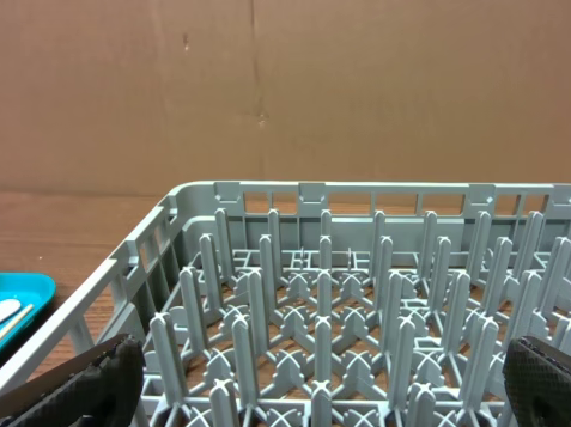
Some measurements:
With the gripper as reference, the teal tray @ (30, 287) sits to the left.
To grasp the white utensil @ (6, 306), the jaws have to slide left.
The approach depth from the fingertips to the white utensil @ (6, 306) is about 23 cm.
